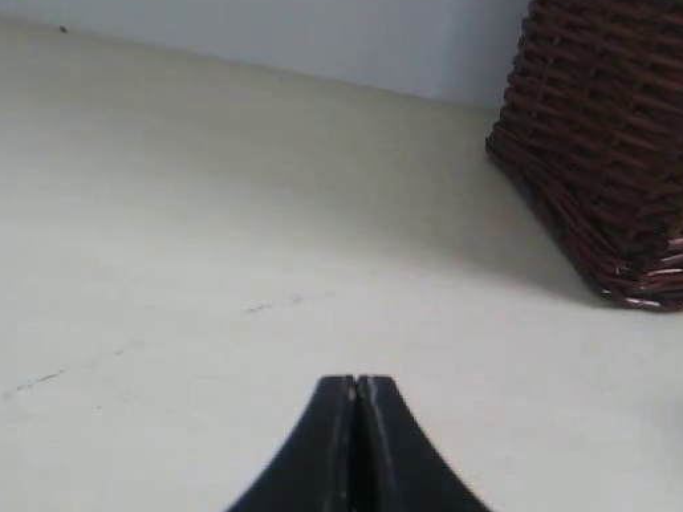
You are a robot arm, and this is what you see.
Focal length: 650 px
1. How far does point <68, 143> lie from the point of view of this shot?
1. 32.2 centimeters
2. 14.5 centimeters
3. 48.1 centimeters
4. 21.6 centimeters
3.
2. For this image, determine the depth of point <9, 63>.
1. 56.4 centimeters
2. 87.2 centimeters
1.
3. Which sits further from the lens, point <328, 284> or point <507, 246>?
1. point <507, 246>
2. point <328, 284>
1.
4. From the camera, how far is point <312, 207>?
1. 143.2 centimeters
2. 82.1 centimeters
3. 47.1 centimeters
3.
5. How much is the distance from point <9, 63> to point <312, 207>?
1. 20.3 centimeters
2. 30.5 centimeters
2.
